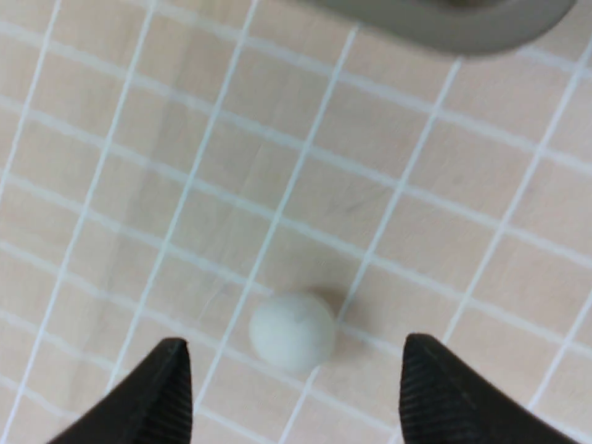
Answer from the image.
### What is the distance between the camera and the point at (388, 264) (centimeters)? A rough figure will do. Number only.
27

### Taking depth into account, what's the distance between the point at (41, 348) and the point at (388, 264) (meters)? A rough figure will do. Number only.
0.19

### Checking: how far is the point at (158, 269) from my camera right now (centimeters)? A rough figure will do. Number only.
29

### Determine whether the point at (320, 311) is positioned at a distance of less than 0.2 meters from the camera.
No.

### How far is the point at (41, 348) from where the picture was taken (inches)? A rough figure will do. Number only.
12

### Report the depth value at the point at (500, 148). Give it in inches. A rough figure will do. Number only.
10

